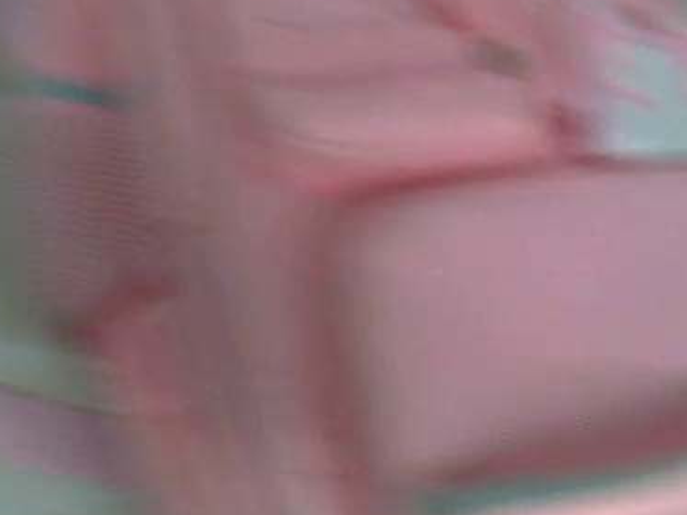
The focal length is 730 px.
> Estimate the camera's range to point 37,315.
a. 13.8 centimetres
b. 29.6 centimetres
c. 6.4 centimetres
b.
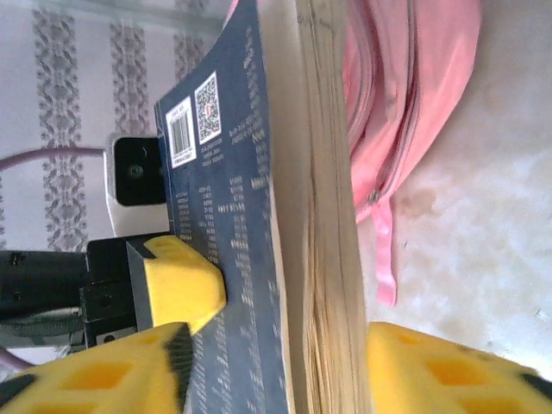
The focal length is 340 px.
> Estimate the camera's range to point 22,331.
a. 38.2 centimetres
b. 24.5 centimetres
b.
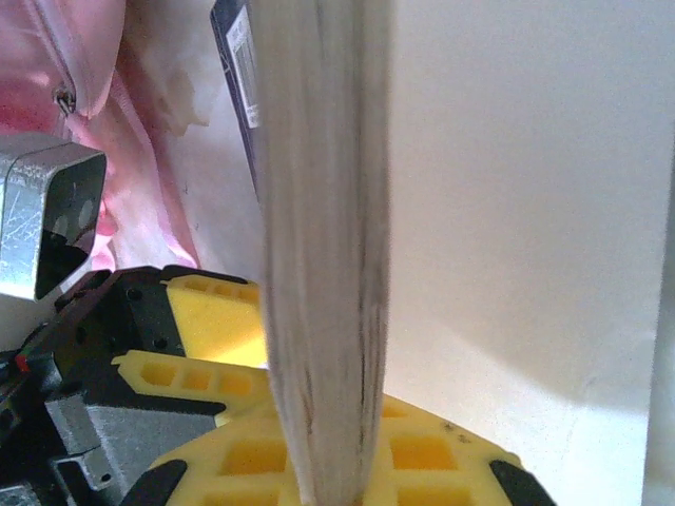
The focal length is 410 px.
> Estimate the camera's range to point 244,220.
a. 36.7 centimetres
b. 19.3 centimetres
b.
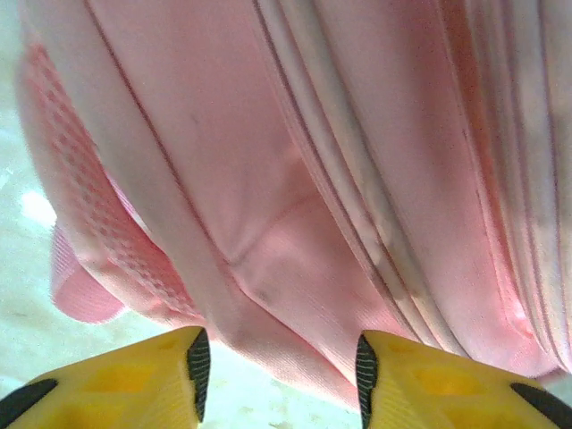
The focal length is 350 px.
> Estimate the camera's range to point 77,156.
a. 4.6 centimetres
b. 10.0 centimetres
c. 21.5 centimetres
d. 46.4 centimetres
b.
